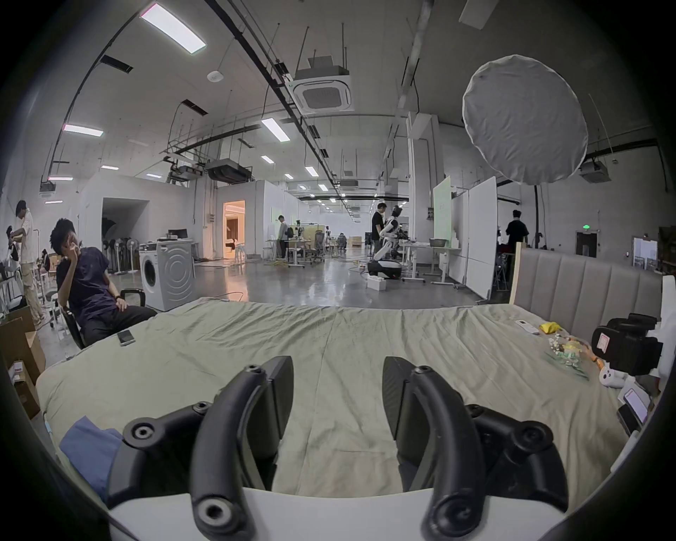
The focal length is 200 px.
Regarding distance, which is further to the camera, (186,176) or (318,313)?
(186,176)

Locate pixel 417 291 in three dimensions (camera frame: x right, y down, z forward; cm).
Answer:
(132.6, 33.7, 317.8)

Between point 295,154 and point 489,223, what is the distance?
679.7 cm

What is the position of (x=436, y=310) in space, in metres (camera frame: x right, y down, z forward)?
(0.504, 0.204, 0.946)

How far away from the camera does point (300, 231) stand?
6677mm

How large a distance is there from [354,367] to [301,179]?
8.416 m

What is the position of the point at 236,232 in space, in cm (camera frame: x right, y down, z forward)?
(-394.9, -149.3, 702.6)

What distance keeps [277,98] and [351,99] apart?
220.7 cm

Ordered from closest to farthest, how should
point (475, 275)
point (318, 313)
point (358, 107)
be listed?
point (318, 313) < point (475, 275) < point (358, 107)

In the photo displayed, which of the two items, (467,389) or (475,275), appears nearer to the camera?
(467,389)

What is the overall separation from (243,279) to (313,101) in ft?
12.393

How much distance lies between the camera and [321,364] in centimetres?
53.0

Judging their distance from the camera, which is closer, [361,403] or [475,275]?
[361,403]

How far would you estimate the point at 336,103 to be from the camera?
8.934ft

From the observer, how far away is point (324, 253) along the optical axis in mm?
6675

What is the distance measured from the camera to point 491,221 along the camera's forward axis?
2.200m

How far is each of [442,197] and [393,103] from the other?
10.842 ft

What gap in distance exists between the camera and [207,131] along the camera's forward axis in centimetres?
452.7

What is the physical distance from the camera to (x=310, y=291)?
326.4 cm

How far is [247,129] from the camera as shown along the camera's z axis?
389.6 cm

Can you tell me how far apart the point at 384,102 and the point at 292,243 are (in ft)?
17.057

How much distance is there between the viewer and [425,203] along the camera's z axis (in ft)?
17.579

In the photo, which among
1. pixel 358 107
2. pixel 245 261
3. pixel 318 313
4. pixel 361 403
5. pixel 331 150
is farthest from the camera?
pixel 331 150
